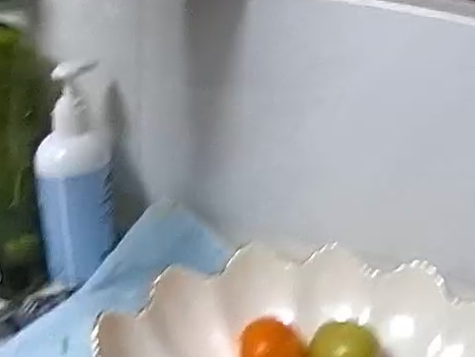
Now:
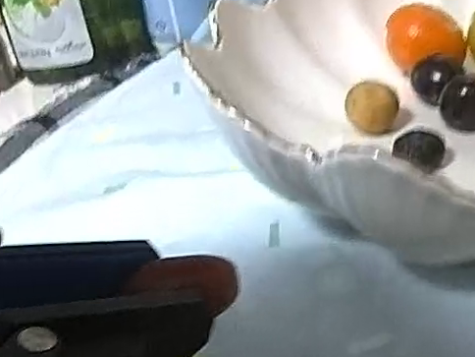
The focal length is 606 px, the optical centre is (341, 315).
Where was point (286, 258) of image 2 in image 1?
out of view
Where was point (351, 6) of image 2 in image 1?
[216, 308]
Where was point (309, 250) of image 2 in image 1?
out of view
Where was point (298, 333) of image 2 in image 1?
out of view
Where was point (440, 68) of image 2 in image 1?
out of view
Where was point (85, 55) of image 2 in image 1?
out of view
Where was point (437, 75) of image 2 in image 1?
out of view
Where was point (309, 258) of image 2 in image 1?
out of view
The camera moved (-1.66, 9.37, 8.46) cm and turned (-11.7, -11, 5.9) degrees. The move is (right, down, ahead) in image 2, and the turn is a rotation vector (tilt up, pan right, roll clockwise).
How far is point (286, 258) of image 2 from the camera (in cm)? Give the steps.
Match in image 1: out of view, so can't triangulate
Estimated depth ≈ 22.8 cm
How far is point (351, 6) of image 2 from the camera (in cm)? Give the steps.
Match in image 1: (216, 308)
Lens distortion: too large to triangulate
Estimated depth ≈ 31.8 cm
